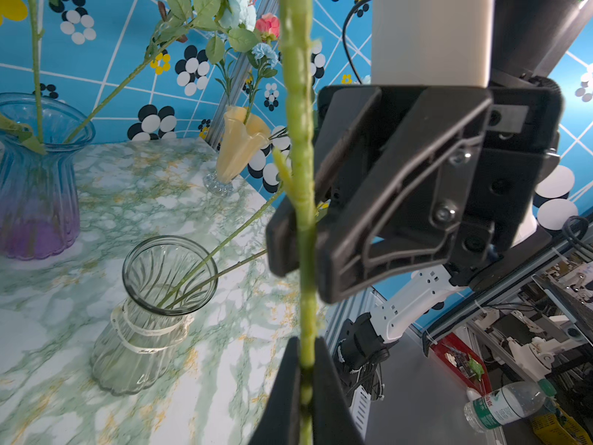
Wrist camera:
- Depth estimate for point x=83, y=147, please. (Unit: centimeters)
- 33.1 centimeters.
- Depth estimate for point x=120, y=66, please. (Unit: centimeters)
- 55.4 centimeters.
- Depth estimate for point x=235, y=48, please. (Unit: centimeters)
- 41.2 centimeters.
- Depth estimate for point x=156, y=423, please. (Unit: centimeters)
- 36.8 centimeters.
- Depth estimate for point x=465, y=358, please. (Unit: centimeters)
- 87.9 centimeters.
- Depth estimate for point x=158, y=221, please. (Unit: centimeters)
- 59.2 centimeters.
